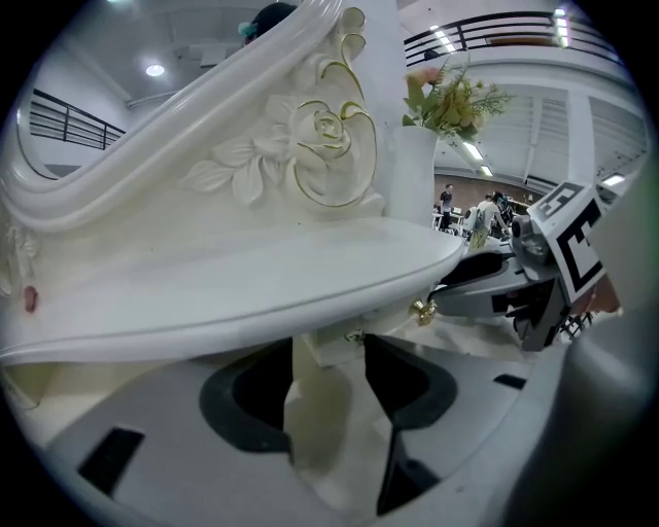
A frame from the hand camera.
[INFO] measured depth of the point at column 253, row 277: 7.1 centimetres
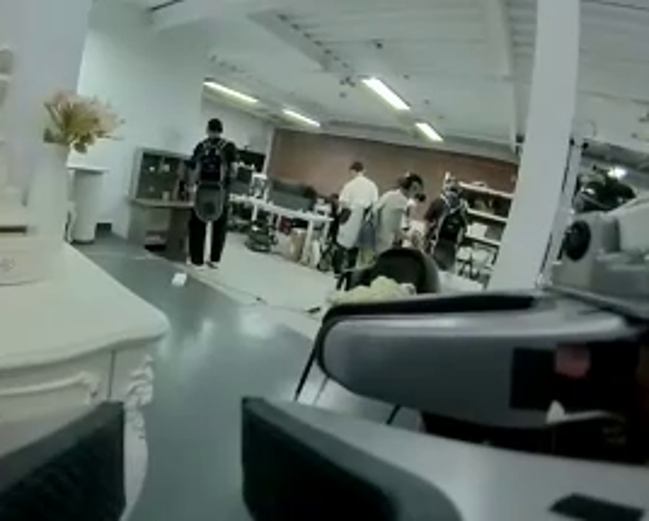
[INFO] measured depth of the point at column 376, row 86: 408.7 centimetres
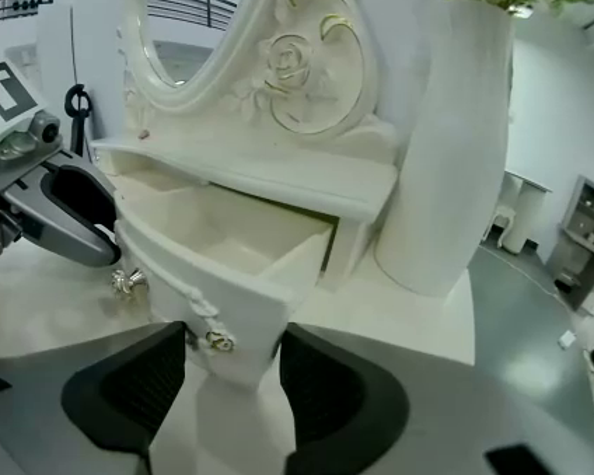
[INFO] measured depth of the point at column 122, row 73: 35.9 centimetres
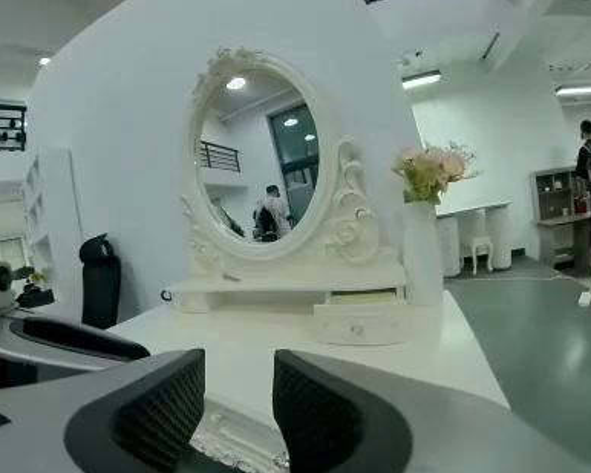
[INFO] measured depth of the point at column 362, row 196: 59.1 centimetres
